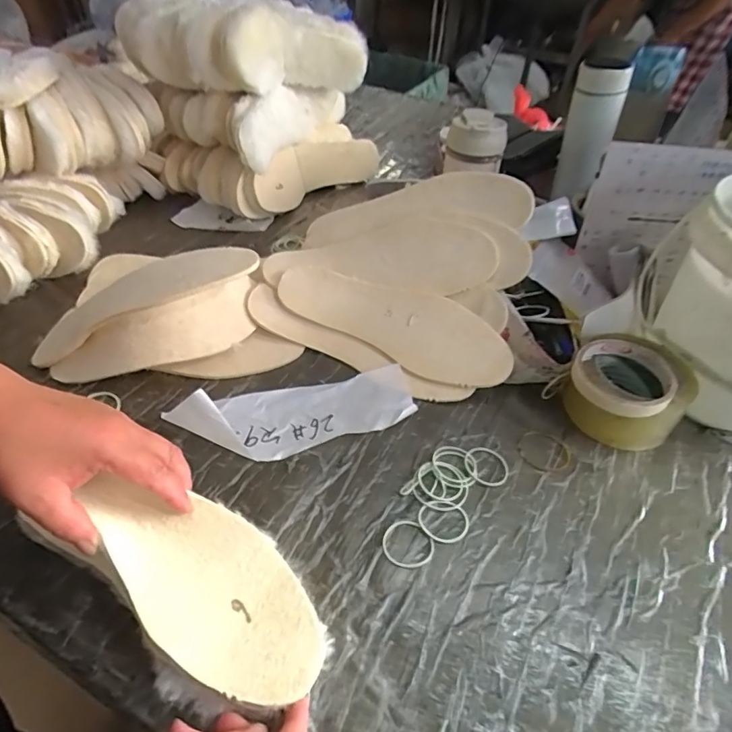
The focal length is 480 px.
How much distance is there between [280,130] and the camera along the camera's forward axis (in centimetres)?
69.8

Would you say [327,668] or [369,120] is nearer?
[327,668]

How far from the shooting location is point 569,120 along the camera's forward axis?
2.278ft

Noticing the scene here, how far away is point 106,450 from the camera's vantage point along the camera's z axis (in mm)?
313

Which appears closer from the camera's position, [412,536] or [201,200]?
[412,536]

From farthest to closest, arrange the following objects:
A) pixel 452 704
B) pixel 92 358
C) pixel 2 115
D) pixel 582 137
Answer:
1. pixel 582 137
2. pixel 2 115
3. pixel 92 358
4. pixel 452 704

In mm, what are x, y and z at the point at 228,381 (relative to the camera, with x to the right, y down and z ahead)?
(-150, 17, 528)

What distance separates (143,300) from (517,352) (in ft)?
1.25

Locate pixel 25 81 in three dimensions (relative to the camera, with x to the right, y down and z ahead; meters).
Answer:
(-0.398, -0.333, 0.564)

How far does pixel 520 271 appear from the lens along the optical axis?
0.54 meters

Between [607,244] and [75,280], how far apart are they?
0.67m

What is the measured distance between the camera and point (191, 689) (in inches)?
11.96

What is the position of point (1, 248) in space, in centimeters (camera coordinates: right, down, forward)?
(-40.3, -13.0, 53.3)

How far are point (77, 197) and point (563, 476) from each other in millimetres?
662

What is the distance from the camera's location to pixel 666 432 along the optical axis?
18.47 inches

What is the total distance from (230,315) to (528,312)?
341 millimetres

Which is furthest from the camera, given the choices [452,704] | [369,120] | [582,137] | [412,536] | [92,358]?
[369,120]

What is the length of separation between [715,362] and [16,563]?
63.0cm

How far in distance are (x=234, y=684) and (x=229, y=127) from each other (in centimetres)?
65.3

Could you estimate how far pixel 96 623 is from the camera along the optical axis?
344mm

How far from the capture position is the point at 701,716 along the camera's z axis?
31.8 cm

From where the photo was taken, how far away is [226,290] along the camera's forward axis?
1.788ft

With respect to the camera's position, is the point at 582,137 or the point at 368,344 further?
the point at 582,137
